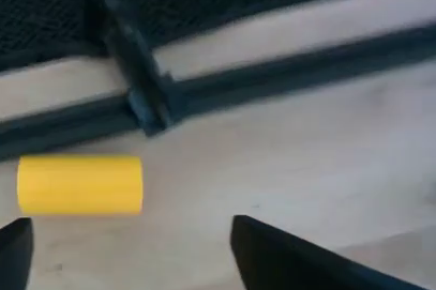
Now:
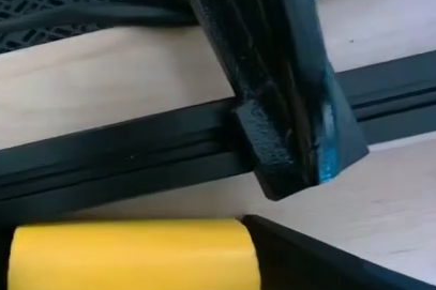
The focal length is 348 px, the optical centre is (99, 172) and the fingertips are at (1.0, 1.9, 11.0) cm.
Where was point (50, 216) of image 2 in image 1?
[36, 151]
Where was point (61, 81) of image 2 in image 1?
[42, 87]
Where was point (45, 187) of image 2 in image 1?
[34, 137]
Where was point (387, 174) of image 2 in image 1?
[215, 132]
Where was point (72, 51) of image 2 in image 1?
[47, 71]
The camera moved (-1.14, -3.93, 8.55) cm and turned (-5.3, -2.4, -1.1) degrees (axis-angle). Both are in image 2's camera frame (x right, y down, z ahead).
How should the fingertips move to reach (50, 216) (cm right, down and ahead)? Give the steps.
In image 1: (36, 151)
Lens distortion: small
With the camera's turn undone = (36, 151) rotated by (5.3, 2.4, 1.1) degrees = (51, 118)
Parallax in y = 118 - 216 = -98 px
Pixels from centre = 118 - 172 = -54 px
Depth = (focal length * move down - pixels from centre * move ahead) / parallax = (348 * (-3.93) - (-54) * 8.55) / (-98) = (-1367.64 - (-461.7)) / (-98) = -905.94 / (-98) = 9.2 cm
Right of the camera = (x - centre x) * depth / focal length = (50 - 99) * 9.2 / 348 = -1.3 cm
Down from the camera = (y - centre y) * depth / focal length = (216 - 172) * 9.2 / 348 = 1.2 cm
From the fingertips = (right, down, depth) - fingertips = (-1.3, 1.2, 9.2) - (1.0, 1.9, 11.0) = (-2.3, -0.7, -1.8) cm
Between the fingers? maybe
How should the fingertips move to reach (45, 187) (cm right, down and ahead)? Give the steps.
In image 1: (34, 137)
Lens distortion: small
With the camera's turn undone = (34, 137) rotated by (5.3, 2.4, 1.1) degrees = (49, 103)
Parallax in y = 103 - 187 = -84 px
Pixels from centre = 103 - 172 = -69 px
Depth = (focal length * move down - pixels from centre * move ahead) / parallax = (348 * (-3.93) - (-69) * 8.55) / (-84) = (-1367.64 - (-589.95)) / (-84) = -777.69 / (-84) = 9.3 cm
Right of the camera = (x - centre x) * depth / focal length = (45 - 99) * 9.3 / 348 = -1.4 cm
Down from the camera = (y - centre y) * depth / focal length = (187 - 172) * 9.3 / 348 = 0.4 cm
From the fingertips = (right, down, depth) - fingertips = (-1.4, 0.4, 9.3) - (1.0, 1.9, 11.0) = (-2.4, -1.5, -1.7) cm
Between the fingers? no
